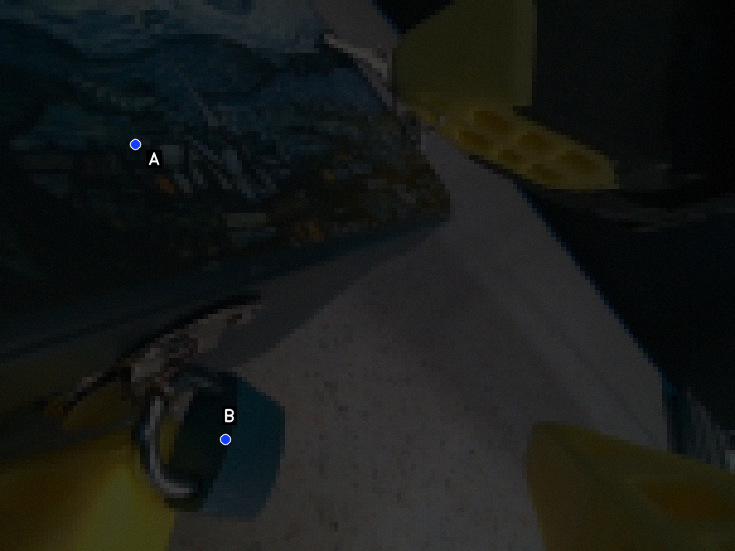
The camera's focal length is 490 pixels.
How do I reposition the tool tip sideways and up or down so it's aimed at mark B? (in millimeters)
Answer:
Pointing the fingers straight at mark B calls for a shift of 21 millimeters to the left and 12 millimeters up.
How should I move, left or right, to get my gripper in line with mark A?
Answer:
With respect to the fingers, mark A is located on the left.
